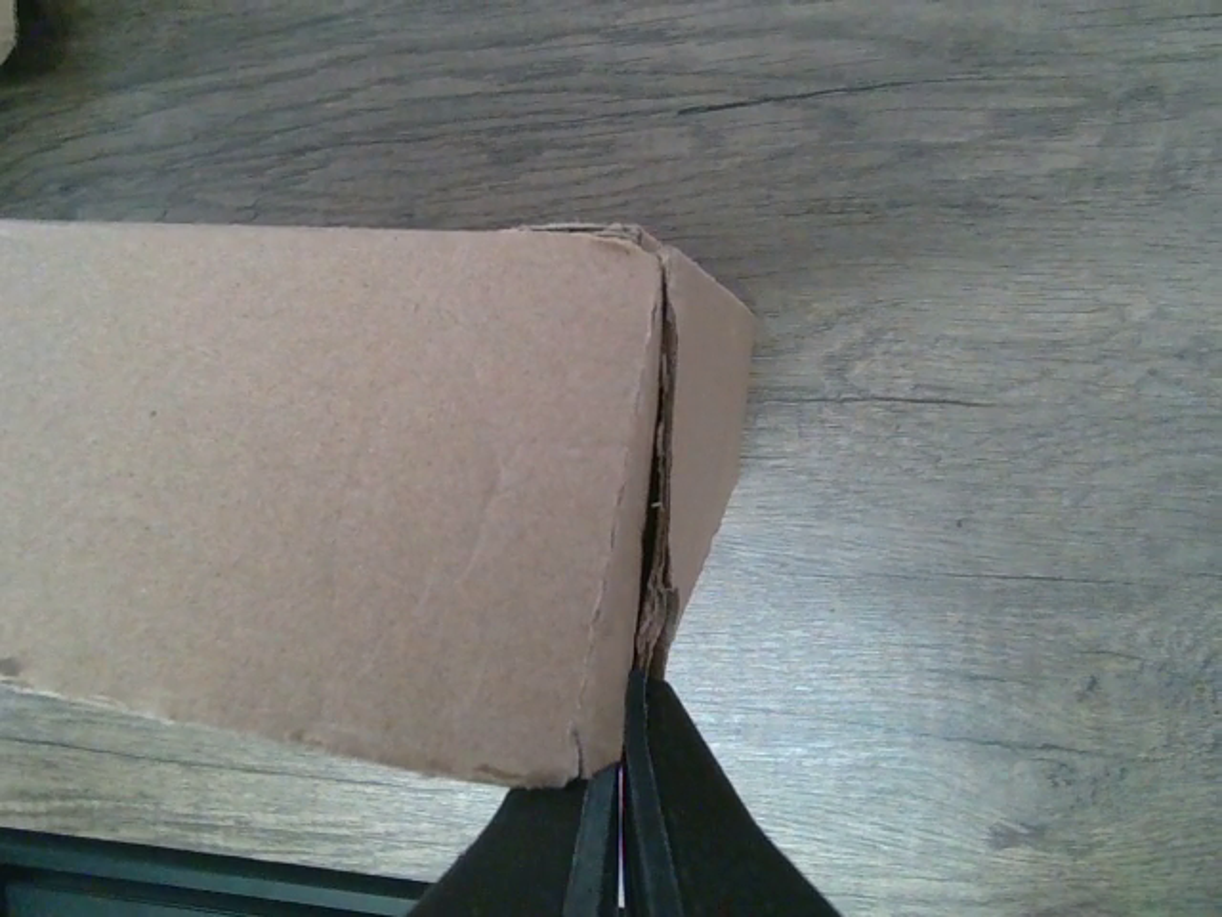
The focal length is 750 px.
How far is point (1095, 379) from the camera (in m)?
0.238
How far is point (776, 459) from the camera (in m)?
0.263
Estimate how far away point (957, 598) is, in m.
0.253
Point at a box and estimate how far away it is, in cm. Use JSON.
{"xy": [371, 495], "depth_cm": 8.0}
